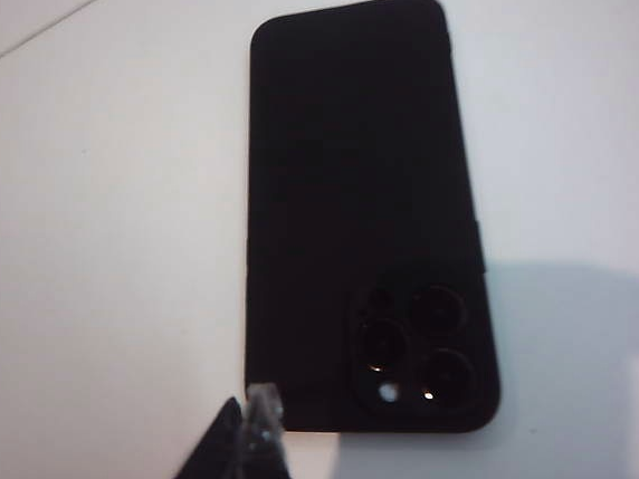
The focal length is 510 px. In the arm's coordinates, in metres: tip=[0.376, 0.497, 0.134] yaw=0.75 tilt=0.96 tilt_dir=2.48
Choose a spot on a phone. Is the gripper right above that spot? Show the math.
Phone: at (370, 334)
Going straight down, the gripper lands at: (314, 414)
Offset right in the image ~ 0.019 m
Offset up in the image ~ 0.023 m
Image right, in the arm's axes = (cos(yaw), sin(yaw)) = (cos(0.75), sin(0.75)) = (0.732, 0.682)
Image up, in the arm's axes = (-sin(yaw), cos(yaw)) = (-0.682, 0.732)
Move = offset right * image right + offset up * image up = 0.019 * (0.732, 0.682) + 0.023 * (-0.682, 0.732) = (-0.002, 0.030) m
New position = tip + move = (0.376, 0.497) + (-0.002, 0.030) = (0.374, 0.527) m
Length of the move = sqrt((-0.002)**2 + 0.030**2) = 0.030 m
Lined up (within 0.02 m)? 0.030 >= 0.02, so no
